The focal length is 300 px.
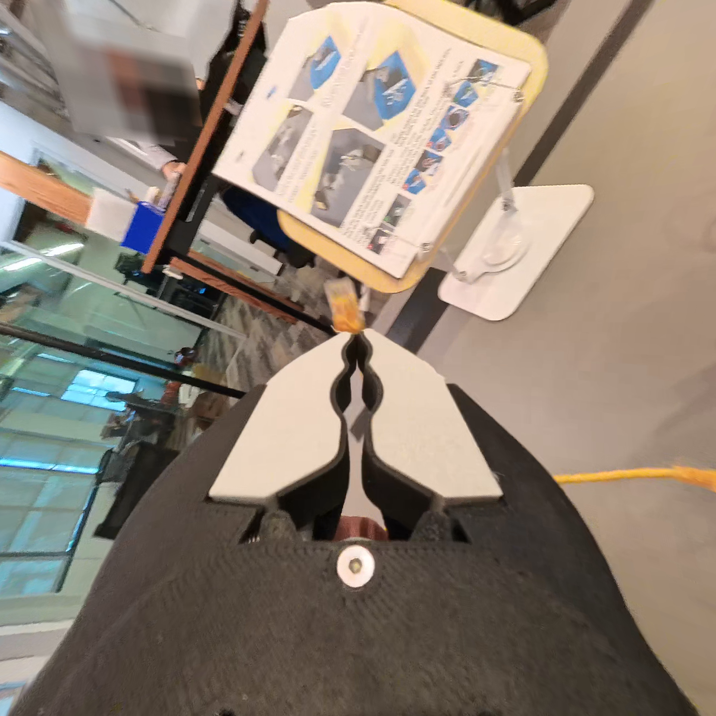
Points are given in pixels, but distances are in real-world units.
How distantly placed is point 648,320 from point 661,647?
29.6 centimetres

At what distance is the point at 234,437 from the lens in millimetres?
76

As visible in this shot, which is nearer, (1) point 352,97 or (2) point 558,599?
(2) point 558,599

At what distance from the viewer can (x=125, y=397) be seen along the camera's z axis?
15.622 ft

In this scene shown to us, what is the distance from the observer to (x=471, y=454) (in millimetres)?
72

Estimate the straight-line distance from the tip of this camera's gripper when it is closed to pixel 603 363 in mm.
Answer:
345

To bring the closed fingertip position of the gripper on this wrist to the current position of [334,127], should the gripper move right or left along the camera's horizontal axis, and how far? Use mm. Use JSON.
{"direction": "left", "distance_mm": 32}

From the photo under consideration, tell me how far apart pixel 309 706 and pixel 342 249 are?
0.434 meters

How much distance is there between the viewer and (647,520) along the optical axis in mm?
275

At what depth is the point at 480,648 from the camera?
41 millimetres

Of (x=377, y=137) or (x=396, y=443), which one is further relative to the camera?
(x=377, y=137)

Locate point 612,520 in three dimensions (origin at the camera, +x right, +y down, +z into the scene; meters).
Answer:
(0.248, 0.158, 0.293)

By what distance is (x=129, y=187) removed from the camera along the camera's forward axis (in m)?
2.985

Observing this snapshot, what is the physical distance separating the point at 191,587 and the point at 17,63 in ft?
13.647

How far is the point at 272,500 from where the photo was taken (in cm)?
6.3

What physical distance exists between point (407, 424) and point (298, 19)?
69.9 cm

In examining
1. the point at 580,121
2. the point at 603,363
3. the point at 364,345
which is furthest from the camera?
the point at 580,121

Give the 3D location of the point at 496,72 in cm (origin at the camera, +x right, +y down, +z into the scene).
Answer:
(16.6, -34.2, 36.0)

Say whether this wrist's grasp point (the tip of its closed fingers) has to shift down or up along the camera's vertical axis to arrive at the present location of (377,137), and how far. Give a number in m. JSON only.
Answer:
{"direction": "up", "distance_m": 0.283}

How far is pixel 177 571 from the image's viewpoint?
0.170 ft

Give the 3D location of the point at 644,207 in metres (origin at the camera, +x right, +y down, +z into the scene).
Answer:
(0.349, -0.183, 0.366)

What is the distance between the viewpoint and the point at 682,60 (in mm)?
391

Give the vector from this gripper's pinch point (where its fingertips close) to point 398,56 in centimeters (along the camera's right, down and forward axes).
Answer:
(5.2, -37.7, 24.4)

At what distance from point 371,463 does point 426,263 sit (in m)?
0.371

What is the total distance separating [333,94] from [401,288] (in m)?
0.282

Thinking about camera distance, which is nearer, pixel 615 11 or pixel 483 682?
pixel 483 682

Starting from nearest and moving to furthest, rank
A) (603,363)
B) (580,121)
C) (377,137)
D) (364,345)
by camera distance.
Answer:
(364,345) < (603,363) < (377,137) < (580,121)
